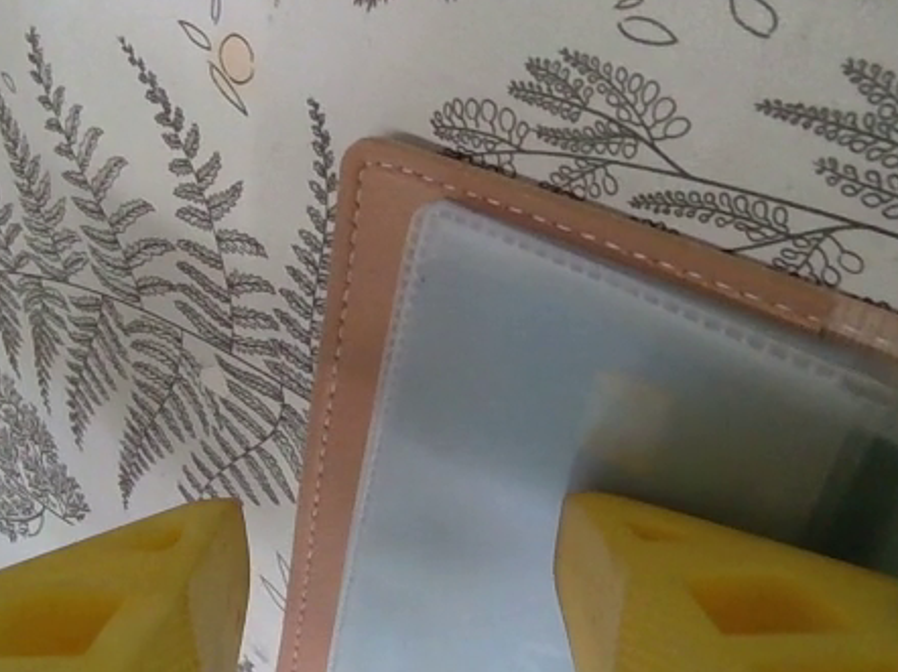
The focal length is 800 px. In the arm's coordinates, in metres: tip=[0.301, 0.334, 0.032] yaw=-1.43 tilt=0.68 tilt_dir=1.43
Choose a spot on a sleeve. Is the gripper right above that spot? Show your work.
Sleeve: pixel (555, 417)
Spot straight below the gripper: (473, 480)
Gap right in the picture ≈ 0.011 m
Gap up in the picture ≈ 0.014 m
Picture right, in the arm's axes = (cos(yaw), sin(yaw)) = (cos(-1.43), sin(-1.43)) = (0.140, -0.990)
Picture up, in the arm's axes = (-sin(yaw), cos(yaw)) = (0.990, 0.140)
Move = gap right × picture right + gap up × picture up = 0.011 × (0.140, -0.990) + 0.014 × (0.990, 0.140) = (0.015, -0.009) m
Target = tip + move = (0.301, 0.334) + (0.015, -0.009) = (0.316, 0.325) m
Distance to move = √(0.015² + (-0.009)²) = 0.017 m
Lined up (within 0.02 m)? 0.017 < 0.02, so yes
